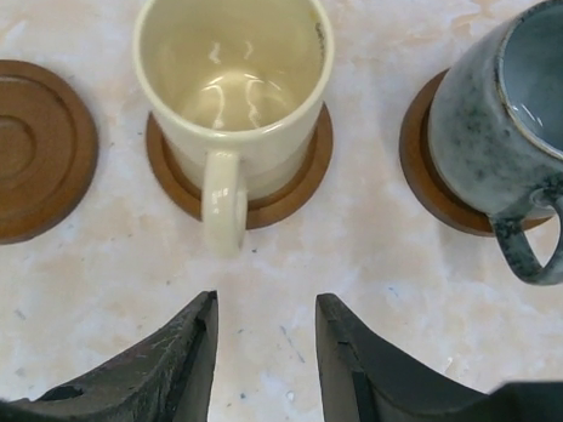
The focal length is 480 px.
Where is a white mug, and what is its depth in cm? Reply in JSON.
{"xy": [234, 35], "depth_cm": 23.8}
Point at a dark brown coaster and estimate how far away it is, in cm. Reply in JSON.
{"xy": [442, 203], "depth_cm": 27.5}
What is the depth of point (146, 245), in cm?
27.4
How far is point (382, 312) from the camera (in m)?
0.27
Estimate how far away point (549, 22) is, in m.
0.21
